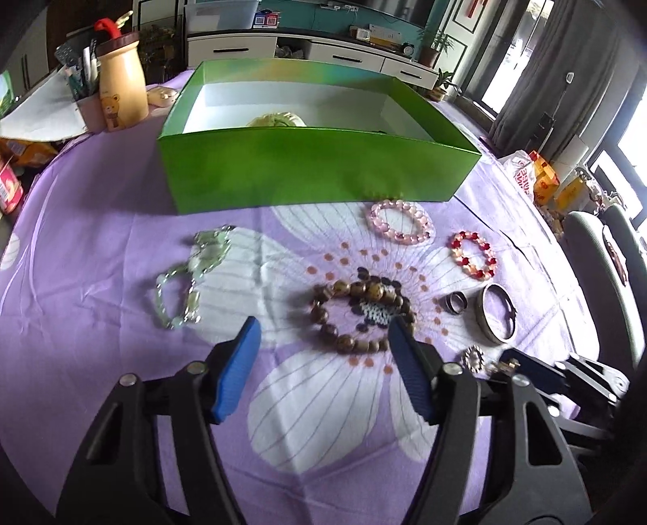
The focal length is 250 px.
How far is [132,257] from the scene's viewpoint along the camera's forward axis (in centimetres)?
14.3

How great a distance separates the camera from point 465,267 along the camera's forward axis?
20.8cm

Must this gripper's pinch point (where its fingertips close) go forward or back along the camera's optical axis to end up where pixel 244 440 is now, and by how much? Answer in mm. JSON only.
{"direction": "back", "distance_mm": 27}

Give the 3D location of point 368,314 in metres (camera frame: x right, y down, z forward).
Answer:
(0.030, 0.040, 0.163)

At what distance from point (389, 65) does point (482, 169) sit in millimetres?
1803

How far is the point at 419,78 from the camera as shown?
1.643 metres

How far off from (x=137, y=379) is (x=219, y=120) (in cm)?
29.0

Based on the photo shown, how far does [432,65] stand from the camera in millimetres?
1647

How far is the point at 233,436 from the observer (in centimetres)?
10.3

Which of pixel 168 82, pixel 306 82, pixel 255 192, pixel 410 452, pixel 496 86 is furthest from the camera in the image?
pixel 496 86

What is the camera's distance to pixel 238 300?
0.149m

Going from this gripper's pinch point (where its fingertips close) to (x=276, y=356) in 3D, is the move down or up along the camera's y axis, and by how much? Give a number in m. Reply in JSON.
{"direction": "down", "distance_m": 0.024}

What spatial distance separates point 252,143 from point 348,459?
0.656 feet

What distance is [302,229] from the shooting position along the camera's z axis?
0.190 meters

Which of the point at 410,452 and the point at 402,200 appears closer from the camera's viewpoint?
the point at 410,452

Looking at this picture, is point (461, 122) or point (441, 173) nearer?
point (441, 173)

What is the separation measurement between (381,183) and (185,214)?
0.545ft

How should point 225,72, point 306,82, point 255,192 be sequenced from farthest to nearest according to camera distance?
point 306,82, point 225,72, point 255,192

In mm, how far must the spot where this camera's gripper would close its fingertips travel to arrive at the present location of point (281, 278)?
48

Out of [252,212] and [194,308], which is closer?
[194,308]

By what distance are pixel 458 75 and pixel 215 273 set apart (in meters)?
3.027

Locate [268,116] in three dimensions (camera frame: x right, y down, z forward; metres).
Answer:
(-0.055, -0.137, 0.213)

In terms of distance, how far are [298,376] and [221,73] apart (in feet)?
1.108

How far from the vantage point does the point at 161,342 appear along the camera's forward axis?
12.1cm

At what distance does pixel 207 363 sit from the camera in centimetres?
7.7

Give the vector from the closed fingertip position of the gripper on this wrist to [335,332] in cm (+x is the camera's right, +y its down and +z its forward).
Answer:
(0.7, 1.1, 1.2)

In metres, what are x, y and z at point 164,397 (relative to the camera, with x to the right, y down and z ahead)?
(-0.055, 0.049, 0.062)
